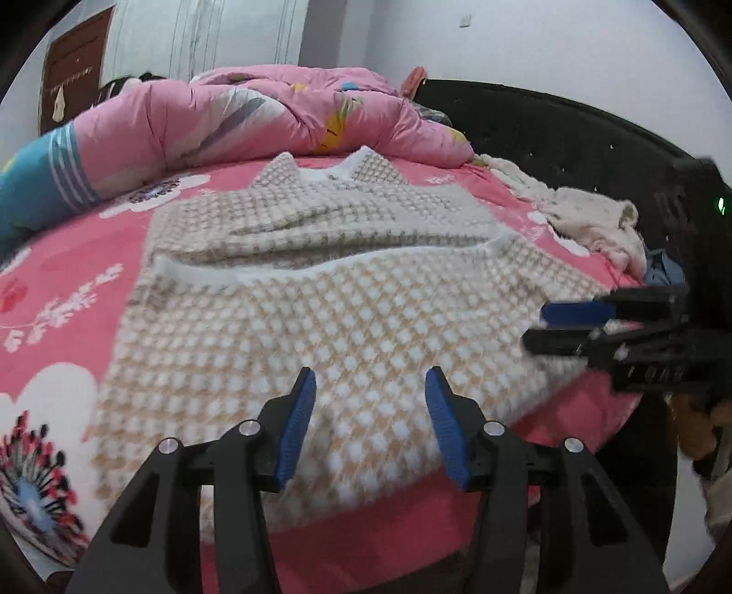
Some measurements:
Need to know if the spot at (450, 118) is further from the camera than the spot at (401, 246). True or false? True.
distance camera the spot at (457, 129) The camera is 108.1 centimetres from the spot at (457, 129).
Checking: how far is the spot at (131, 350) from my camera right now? Roughly 12.7 centimetres.
